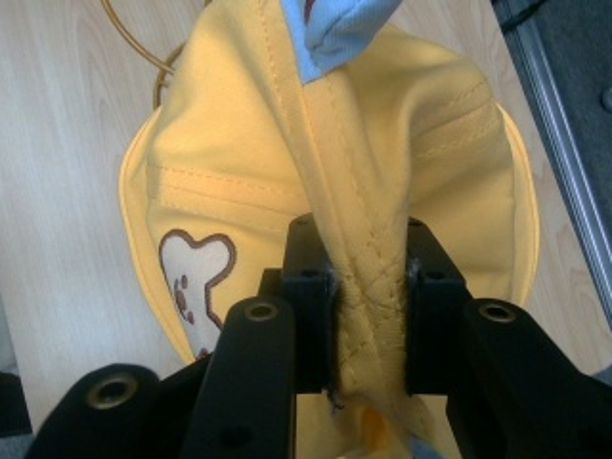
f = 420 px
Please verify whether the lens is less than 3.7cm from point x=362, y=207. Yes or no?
no
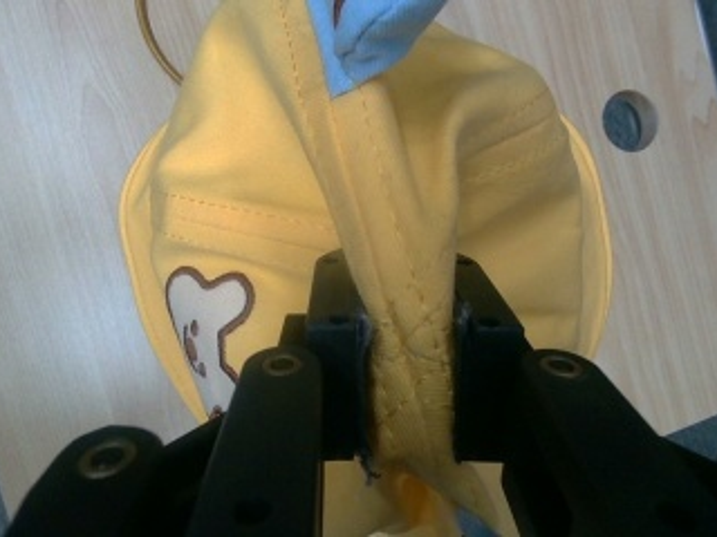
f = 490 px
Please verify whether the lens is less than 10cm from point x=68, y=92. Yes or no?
no
